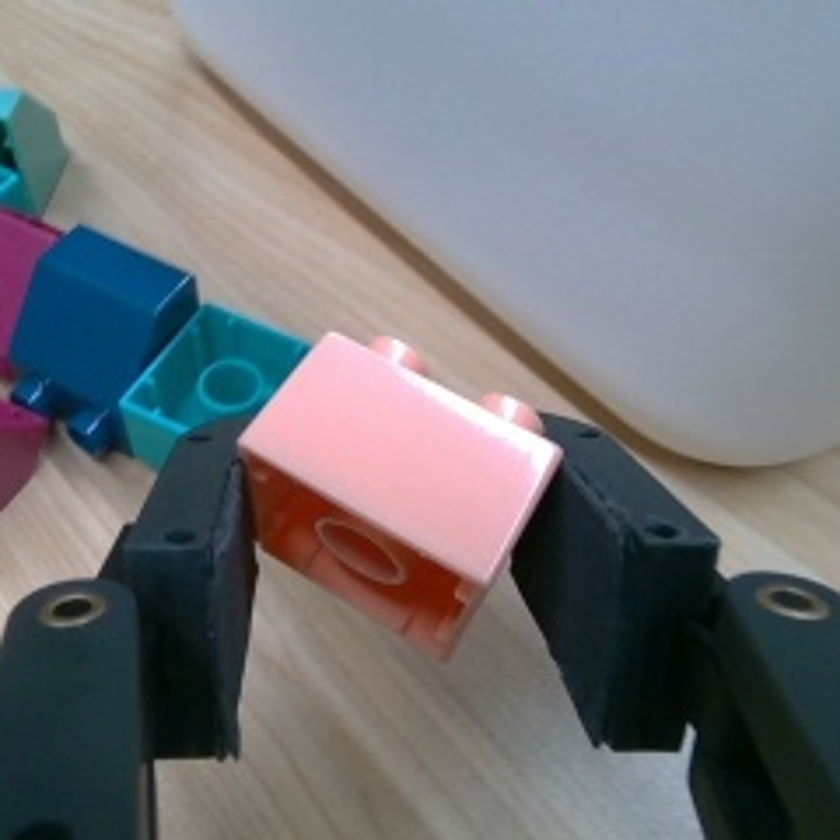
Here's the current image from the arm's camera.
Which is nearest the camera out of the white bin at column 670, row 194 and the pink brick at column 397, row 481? pink brick
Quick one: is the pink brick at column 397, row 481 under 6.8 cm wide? Yes
